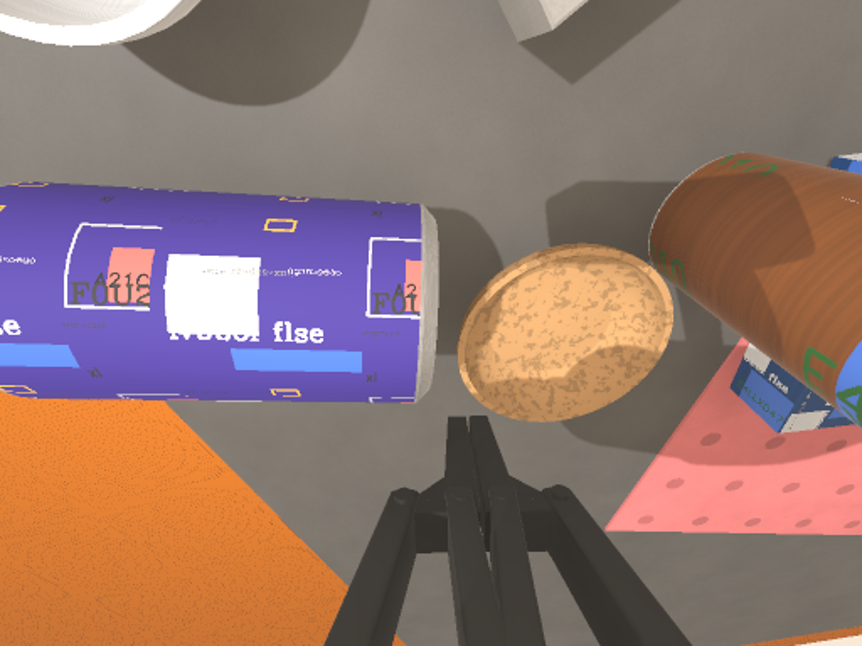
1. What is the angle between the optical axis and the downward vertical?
33°
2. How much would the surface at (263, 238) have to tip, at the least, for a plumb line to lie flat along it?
31°
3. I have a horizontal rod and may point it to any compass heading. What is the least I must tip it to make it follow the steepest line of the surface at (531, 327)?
0°
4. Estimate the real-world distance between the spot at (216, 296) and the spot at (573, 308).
0.137 metres
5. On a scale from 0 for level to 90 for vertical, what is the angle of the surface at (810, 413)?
0°
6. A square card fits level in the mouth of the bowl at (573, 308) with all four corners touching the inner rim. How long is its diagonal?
0.082 metres
